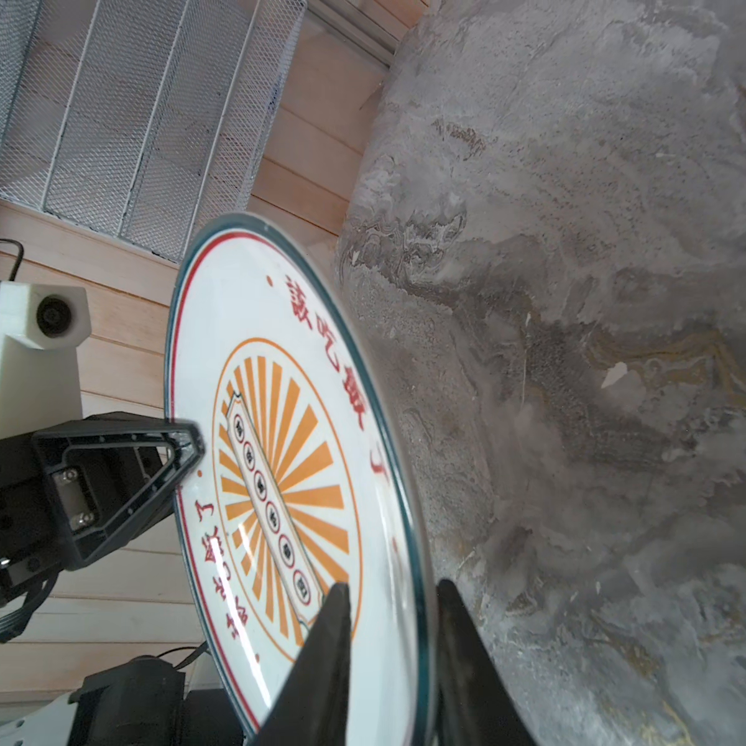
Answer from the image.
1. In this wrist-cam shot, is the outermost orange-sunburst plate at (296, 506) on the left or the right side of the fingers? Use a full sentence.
With respect to the fingers, the outermost orange-sunburst plate is located on the left.
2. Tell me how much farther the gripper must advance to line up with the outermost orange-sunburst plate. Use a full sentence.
Depth-wise, along the approach, the outermost orange-sunburst plate lies in front of the fingers by 5.0 cm.
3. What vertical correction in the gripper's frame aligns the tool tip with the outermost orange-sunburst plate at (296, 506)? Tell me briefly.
Move 2.1 cm down.
